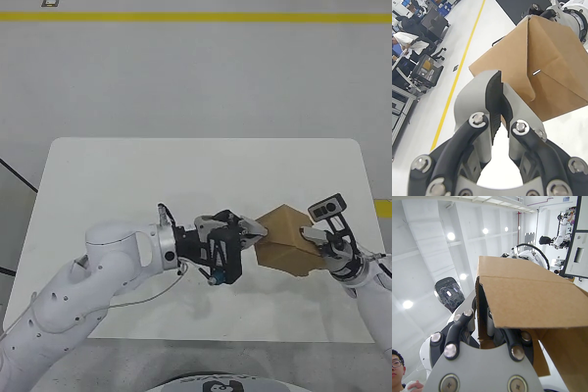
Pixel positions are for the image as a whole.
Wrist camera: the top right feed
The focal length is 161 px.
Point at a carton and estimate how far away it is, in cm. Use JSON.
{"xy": [555, 67], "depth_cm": 12.6}
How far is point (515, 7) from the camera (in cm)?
104.4
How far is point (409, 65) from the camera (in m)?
3.11
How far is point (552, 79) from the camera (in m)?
0.13
